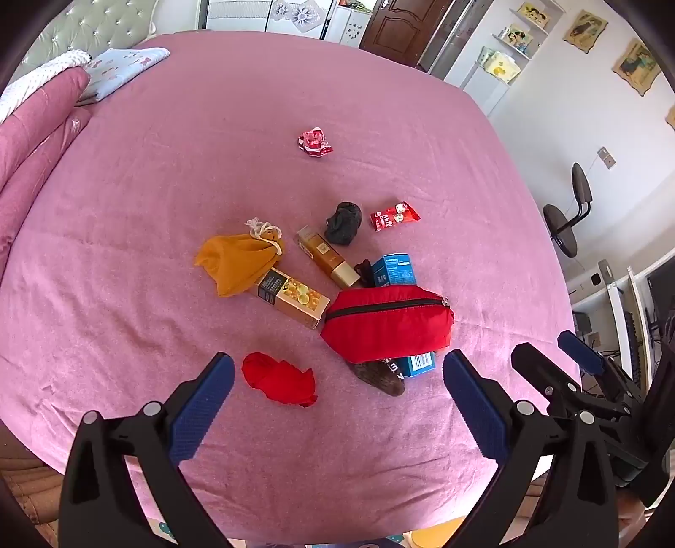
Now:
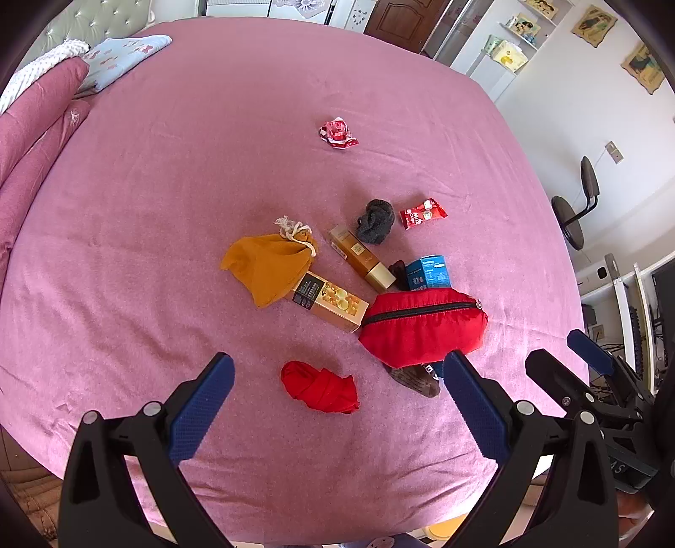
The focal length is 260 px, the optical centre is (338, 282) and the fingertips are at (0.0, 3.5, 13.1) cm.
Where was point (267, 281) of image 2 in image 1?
[230, 274]
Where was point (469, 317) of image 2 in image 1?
[433, 313]
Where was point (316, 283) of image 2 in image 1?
[279, 279]
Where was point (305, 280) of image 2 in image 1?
[269, 276]
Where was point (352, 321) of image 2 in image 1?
[311, 316]
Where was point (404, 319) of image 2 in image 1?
[366, 314]
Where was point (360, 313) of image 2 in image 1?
[320, 308]
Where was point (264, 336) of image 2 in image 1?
[231, 328]
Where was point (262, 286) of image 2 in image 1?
[224, 278]
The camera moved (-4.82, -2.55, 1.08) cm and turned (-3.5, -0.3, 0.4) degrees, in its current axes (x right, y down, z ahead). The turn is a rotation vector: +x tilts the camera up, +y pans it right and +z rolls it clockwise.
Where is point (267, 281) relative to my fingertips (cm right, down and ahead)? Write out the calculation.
In image 1: (230, 274)
Lens distortion: too large to triangulate
Depth ≈ 27.3 cm
Right of the camera ≈ -7.6 cm
Down from the camera ≈ 0.0 cm
Offset = (right, down, depth) - fingertips = (-7.6, 0.0, 27.3) - (0.0, 3.5, 13.1) = (-7.6, -3.5, 14.2) cm
Would the fingertips close on that exact spot? no
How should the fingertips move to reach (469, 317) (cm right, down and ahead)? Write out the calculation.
In image 1: (433, 313)
Lens distortion: too large to triangulate
Depth ≈ 31.0 cm
Right of the camera ≈ 17.3 cm
Down from the camera ≈ 4.7 cm
Offset = (right, down, depth) - fingertips = (17.3, 4.7, 31.0) - (0.0, 3.5, 13.1) = (17.3, 1.2, 17.9) cm
Would the fingertips close on that exact spot? no
